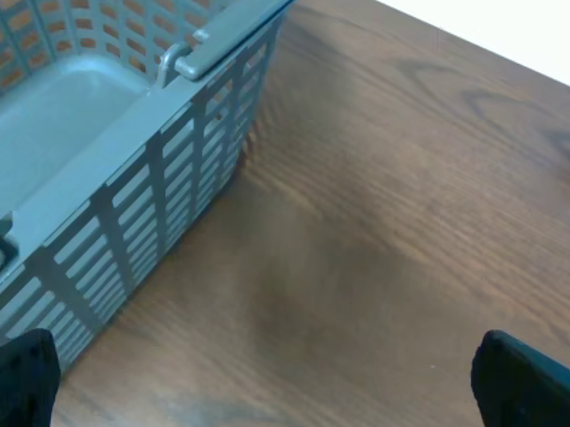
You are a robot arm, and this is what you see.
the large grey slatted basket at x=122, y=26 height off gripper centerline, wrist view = Up 0.9 inches.
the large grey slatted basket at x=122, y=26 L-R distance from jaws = Left 5.4 inches.
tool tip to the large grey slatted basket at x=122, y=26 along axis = 15.7 inches.
